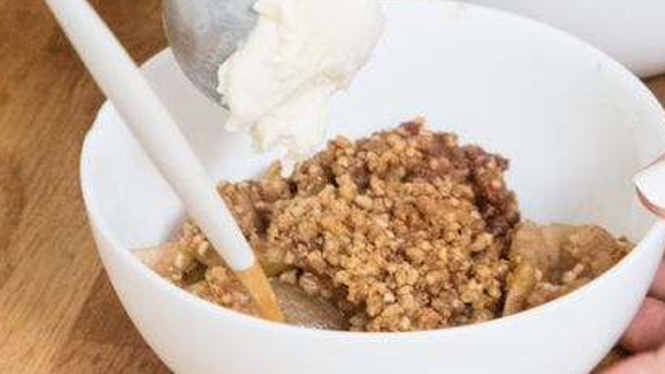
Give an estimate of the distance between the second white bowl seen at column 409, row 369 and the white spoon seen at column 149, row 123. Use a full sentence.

A string stretched from the second white bowl seen at column 409, row 369 to the white spoon seen at column 149, row 123 would measure 8.1 cm.

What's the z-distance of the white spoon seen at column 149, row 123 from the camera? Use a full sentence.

The range from the camera to the white spoon seen at column 149, row 123 is 60.8 cm.

